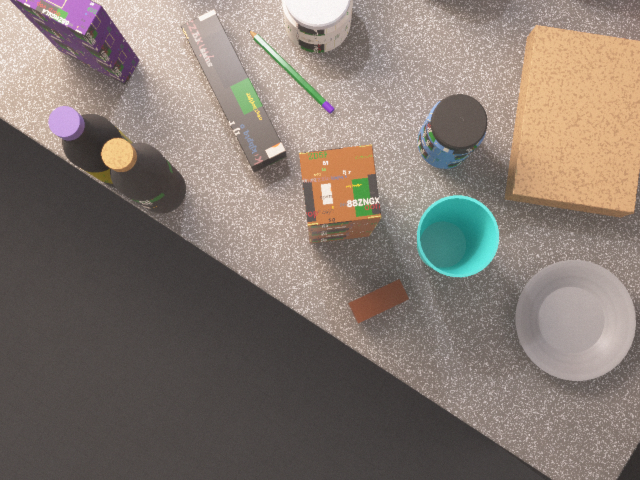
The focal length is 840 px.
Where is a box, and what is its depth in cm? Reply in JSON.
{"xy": [577, 123], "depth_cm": 99.6}
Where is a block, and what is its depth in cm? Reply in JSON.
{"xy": [378, 301], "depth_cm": 99.6}
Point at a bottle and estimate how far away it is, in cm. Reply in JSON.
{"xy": [144, 175], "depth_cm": 86.2}
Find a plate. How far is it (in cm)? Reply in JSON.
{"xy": [575, 320], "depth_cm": 101.8}
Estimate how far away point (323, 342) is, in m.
1.738
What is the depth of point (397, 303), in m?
0.996
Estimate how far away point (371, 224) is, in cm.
88.5
